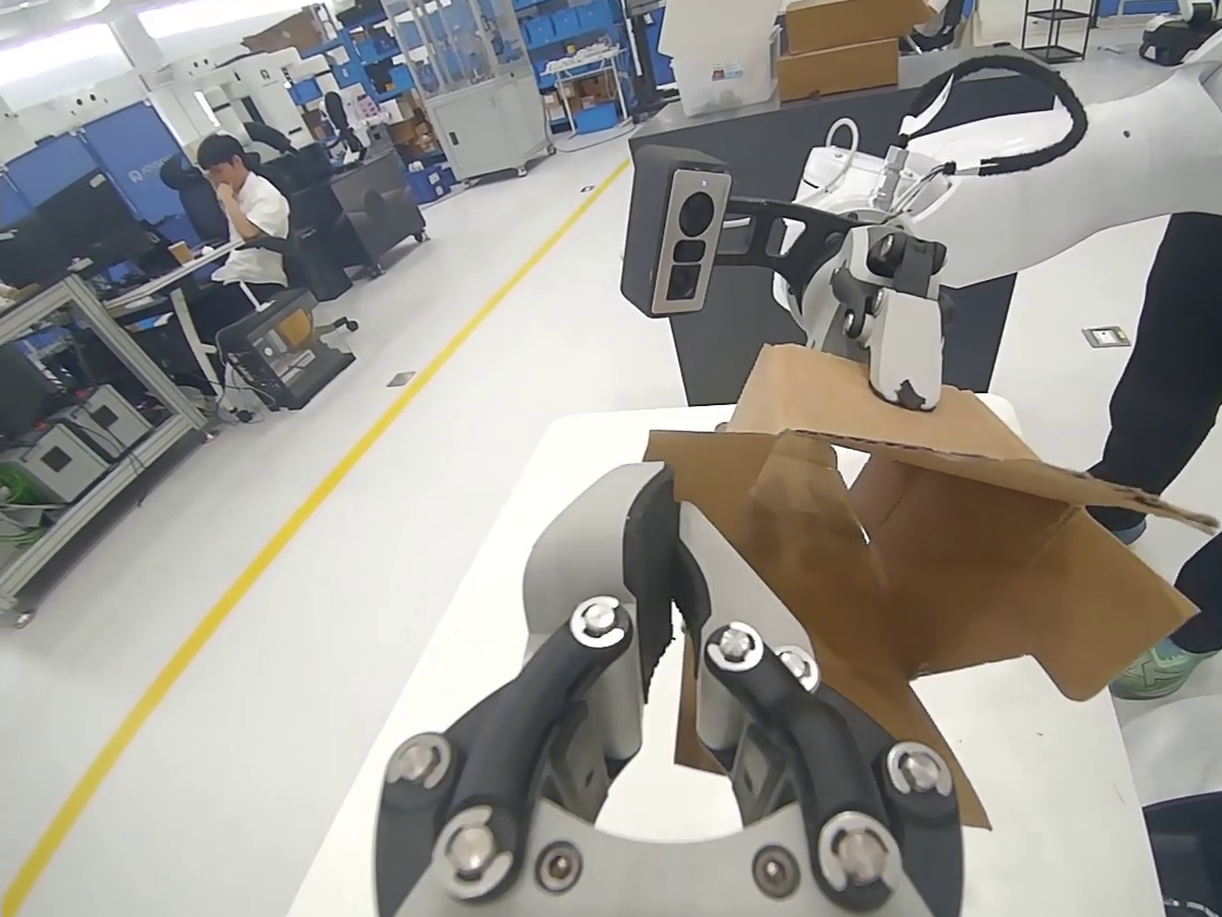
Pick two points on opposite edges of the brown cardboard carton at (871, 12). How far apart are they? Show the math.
Real size ~ 23.0 cm
Opposite edges: (785, 25), (925, 4)
Apparent size = sqrt((925 - 785)**2 + (25 - 4)**2) = 142 px
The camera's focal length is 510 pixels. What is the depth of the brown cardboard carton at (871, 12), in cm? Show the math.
Distance from the camera = focal length * real size / apparent size = 510 * 23.0 / 142 = 82.6 cm
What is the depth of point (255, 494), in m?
2.047
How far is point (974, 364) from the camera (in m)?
1.137
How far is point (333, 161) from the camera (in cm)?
359.5
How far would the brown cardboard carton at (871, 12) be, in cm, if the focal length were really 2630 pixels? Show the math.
Distance from the camera = focal length * real size / apparent size = 2630 * 23.0 / 142 = 426.0 cm
